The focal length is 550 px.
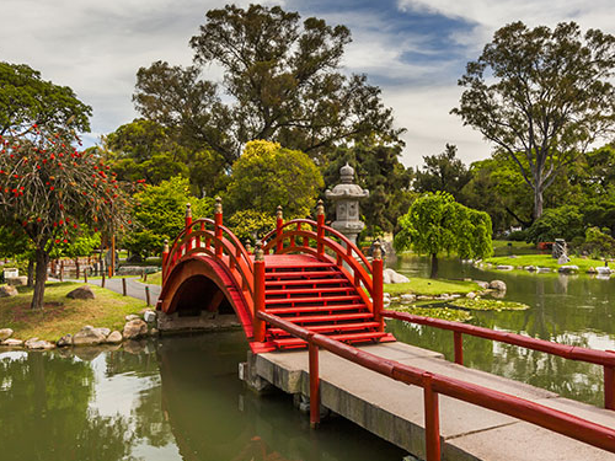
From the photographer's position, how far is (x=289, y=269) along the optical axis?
9730mm

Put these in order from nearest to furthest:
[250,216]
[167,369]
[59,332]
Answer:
1. [167,369]
2. [59,332]
3. [250,216]

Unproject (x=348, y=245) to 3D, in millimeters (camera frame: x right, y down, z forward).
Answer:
(754, 261, 9991)

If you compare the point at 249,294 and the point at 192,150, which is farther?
the point at 192,150

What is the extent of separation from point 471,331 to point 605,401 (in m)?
1.60

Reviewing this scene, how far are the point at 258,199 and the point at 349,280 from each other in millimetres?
17240

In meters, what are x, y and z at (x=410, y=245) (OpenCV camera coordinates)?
(4.05, 0.56, 21.55)

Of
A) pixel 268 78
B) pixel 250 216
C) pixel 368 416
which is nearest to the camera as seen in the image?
pixel 368 416

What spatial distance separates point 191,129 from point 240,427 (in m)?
27.4

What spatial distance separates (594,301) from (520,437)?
1451cm

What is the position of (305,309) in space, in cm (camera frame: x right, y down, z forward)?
(-3, 122, 859)

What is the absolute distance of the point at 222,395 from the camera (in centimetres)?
870

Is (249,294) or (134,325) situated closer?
(249,294)

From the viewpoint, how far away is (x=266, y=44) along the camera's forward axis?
33369 millimetres

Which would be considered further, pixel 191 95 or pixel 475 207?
pixel 475 207

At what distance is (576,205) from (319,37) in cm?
2141

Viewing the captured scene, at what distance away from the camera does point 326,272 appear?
968cm

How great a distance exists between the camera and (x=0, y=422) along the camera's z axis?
7.72m

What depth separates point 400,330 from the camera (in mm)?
13860

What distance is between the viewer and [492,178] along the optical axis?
47134 mm

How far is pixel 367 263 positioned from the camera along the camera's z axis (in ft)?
31.2

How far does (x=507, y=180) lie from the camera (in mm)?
46310

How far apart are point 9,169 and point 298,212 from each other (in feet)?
52.4
